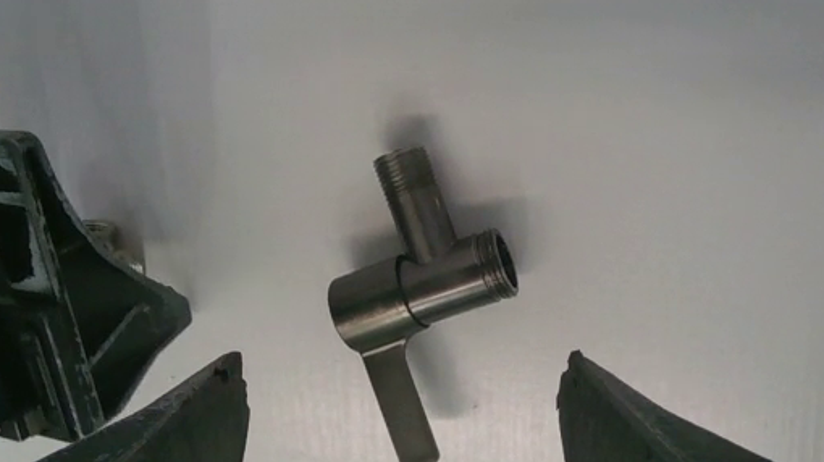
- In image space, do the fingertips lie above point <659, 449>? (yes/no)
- Yes.
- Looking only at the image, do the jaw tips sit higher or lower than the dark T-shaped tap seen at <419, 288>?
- The jaw tips are lower in the image.
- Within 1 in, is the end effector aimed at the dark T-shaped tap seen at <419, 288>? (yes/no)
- No.
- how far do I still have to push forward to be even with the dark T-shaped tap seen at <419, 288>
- Something like 0.071 m.
